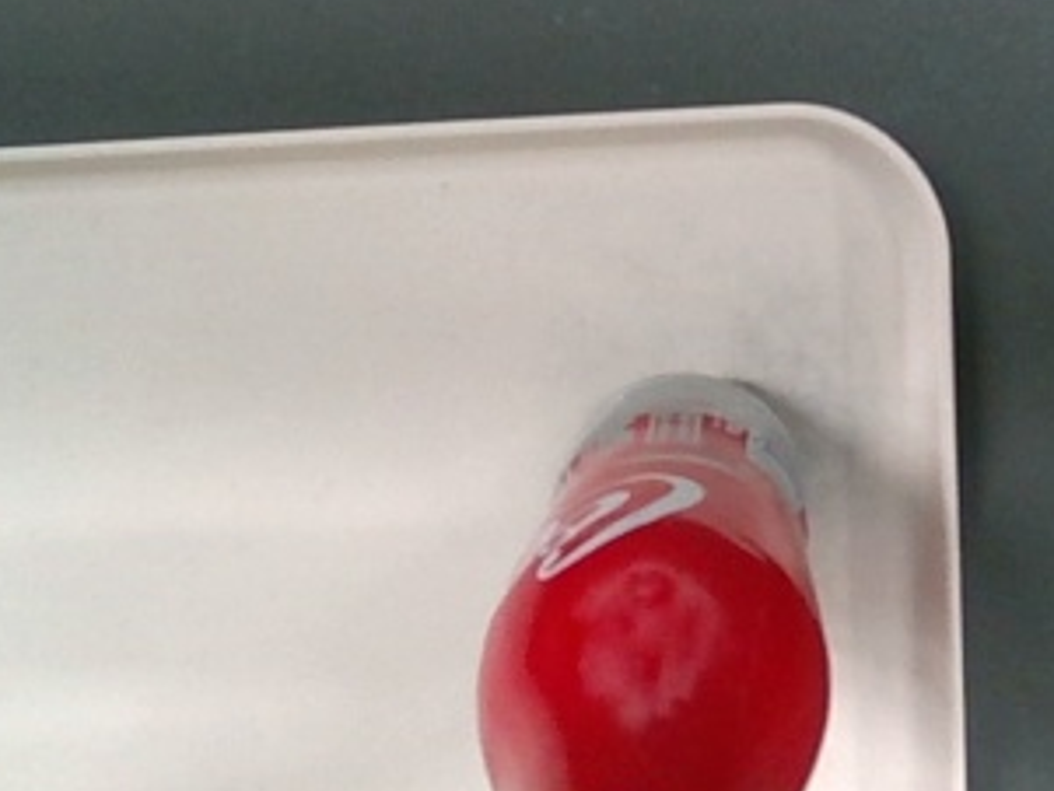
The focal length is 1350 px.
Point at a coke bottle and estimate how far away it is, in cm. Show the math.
Location: (649, 677)
Endpoints: (490, 773), (808, 780)
Apparent size = sqrt((808 - 490)**2 + (780 - 773)**2) = 318 px
Actual size ~ 4.1 cm
Distance = focal length * actual size / apparent size = 1350 * 4.1 / 318 = 17.4 cm
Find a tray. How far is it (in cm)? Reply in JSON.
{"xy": [89, 537], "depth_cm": 31.2}
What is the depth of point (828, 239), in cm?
29.8
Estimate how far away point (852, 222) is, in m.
0.30
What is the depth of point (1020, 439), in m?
0.30
